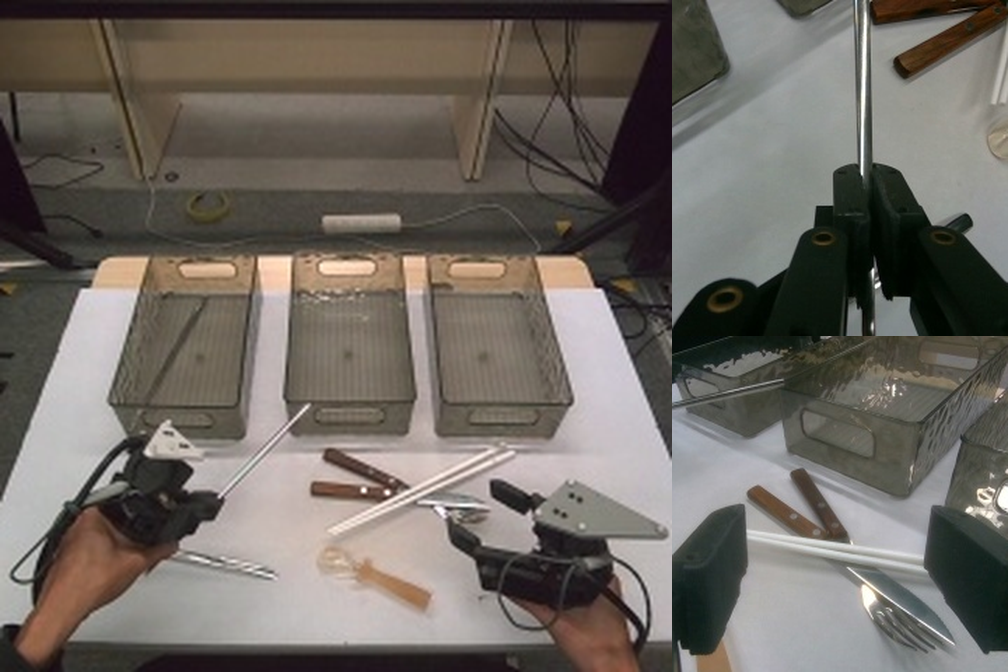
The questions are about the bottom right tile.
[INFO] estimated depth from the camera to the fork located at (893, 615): 7.7 inches
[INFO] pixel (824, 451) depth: 12.0 inches
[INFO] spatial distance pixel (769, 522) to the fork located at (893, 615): 5.1 inches
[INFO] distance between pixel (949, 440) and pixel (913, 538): 5.0 inches
